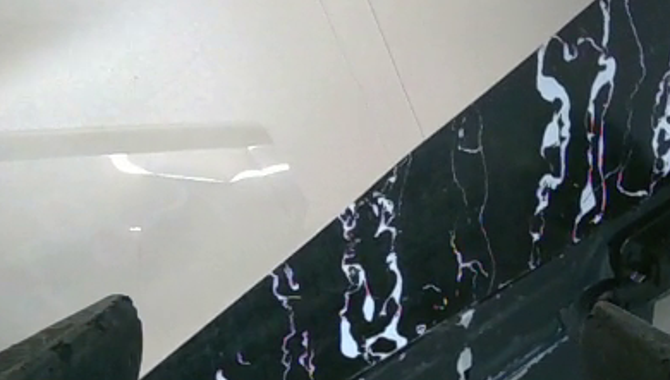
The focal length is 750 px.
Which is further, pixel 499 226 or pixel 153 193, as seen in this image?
pixel 499 226

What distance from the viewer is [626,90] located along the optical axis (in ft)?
1.41

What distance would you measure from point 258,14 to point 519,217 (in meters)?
0.20

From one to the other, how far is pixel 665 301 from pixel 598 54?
225 mm

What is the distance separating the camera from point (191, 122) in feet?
0.92

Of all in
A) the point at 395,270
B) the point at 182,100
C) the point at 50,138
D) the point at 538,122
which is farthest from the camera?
the point at 538,122

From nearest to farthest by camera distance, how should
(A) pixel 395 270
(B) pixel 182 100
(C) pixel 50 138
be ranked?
1. (C) pixel 50 138
2. (B) pixel 182 100
3. (A) pixel 395 270

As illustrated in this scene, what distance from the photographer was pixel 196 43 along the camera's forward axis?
10.66 inches

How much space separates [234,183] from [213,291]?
0.05 m

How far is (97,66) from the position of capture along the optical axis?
25.3 cm

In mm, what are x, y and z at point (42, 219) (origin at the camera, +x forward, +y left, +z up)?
(259, 100, -10)

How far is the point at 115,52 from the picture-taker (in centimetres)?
25.6

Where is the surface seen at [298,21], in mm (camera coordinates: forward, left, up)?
(291, 14, 65)

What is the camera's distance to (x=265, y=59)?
0.29 m

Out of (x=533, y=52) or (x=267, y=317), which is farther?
(x=533, y=52)

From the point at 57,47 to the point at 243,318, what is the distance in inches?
5.38

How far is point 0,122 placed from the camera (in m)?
0.24

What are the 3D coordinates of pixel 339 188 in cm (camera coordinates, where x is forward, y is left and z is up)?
(32.9, -0.2, 0.1)

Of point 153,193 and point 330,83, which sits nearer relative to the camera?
point 153,193

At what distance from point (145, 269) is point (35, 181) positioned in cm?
5.5

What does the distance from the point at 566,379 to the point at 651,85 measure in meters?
0.20

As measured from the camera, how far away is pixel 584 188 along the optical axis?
0.44 meters

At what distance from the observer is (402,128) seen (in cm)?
33.9
